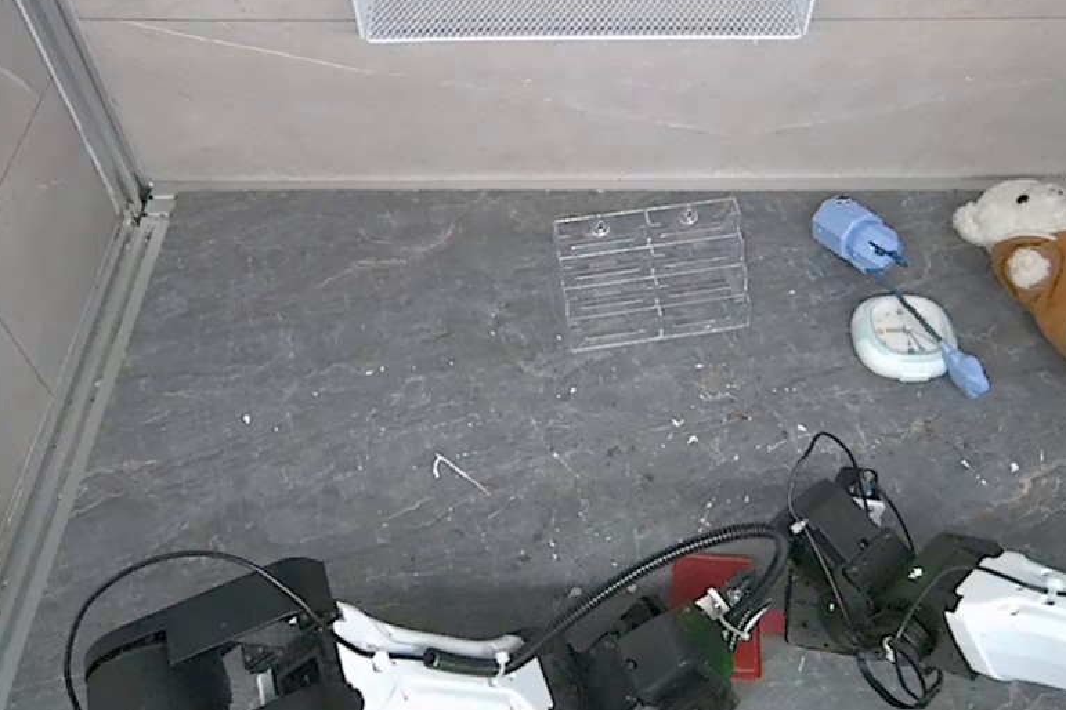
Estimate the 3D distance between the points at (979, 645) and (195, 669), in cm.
44.1
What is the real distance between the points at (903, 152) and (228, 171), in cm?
83.5
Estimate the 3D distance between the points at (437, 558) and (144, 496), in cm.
29.5
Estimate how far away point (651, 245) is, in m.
1.086
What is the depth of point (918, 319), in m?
1.050
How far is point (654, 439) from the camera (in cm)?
101.1
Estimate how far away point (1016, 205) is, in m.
1.111
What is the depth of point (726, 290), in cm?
112.1
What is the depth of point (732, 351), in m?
1.079
